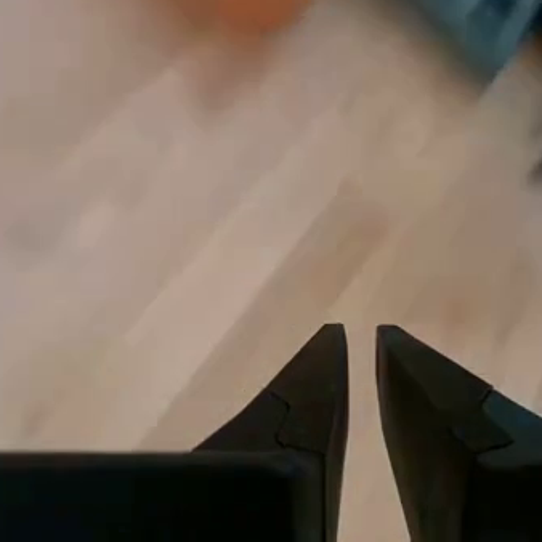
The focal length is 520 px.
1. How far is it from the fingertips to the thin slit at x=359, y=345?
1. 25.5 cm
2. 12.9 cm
1.
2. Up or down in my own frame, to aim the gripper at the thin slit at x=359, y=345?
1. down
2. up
1.
